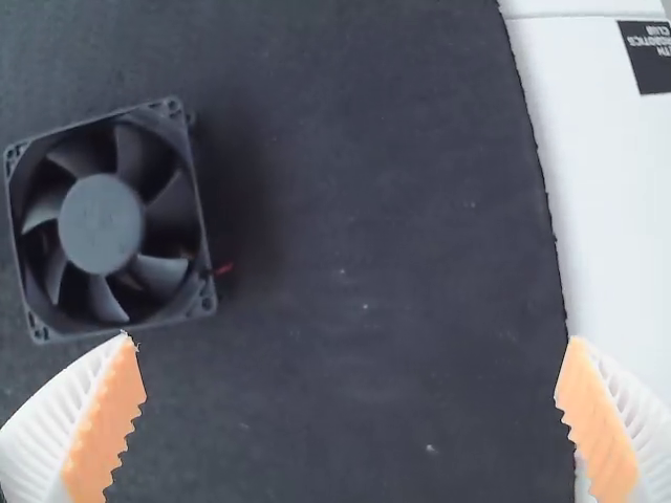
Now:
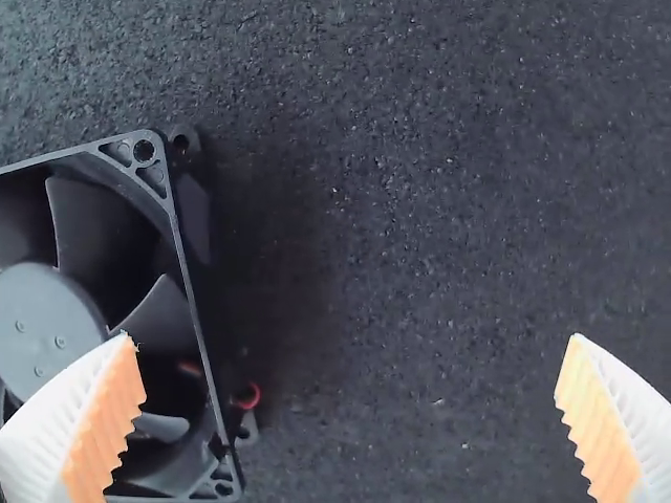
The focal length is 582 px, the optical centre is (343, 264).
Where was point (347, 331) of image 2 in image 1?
[282, 225]
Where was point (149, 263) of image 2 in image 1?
[170, 169]
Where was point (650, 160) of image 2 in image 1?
[466, 112]
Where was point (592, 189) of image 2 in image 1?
[426, 131]
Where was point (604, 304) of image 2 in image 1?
[447, 203]
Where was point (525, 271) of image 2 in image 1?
[388, 183]
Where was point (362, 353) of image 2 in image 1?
[292, 239]
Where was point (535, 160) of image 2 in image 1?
[387, 117]
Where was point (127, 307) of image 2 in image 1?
[156, 195]
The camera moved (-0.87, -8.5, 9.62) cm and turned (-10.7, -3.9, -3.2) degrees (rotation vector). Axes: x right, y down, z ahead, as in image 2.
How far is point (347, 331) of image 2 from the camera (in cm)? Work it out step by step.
Same point in image 1: (282, 225)
Lens distortion: small
Without the rotation = (282, 225) rotated by (10.7, 3.9, 3.2) degrees = (326, 111)
Shift in y = 111 - 331 = -220 px
Pixels from centre = 111 - 264 = -153 px
Depth = (focal length * move down - pixels from centre * move ahead) / shift = (582 * (-8.5) - (-153) * 9.62) / (-220) = (-4947 - (-1471.86)) / (-220) = -3475.14 / (-220) = 15.8 cm
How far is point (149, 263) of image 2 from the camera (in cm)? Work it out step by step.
Same point in image 1: (170, 169)
Lens distortion: too large to triangulate
Depth by eye ~ 12.6 cm
